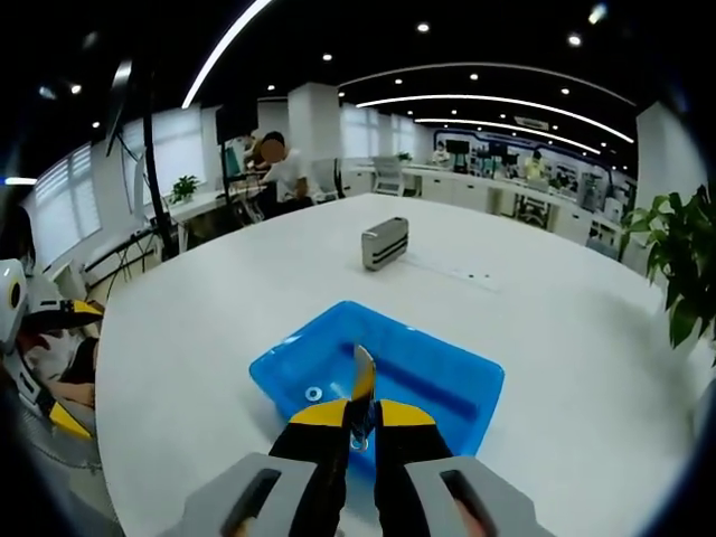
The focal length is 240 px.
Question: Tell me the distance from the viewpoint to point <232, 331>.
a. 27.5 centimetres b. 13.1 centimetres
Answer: a

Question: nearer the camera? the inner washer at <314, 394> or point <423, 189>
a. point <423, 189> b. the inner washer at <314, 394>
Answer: b

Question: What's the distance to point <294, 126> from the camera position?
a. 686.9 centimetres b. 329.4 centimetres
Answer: b

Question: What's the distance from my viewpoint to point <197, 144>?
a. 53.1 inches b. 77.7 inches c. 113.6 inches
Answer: c

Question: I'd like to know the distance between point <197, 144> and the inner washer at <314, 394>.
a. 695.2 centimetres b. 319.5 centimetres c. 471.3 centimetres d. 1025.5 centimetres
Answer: c

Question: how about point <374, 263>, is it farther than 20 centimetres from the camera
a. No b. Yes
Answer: b

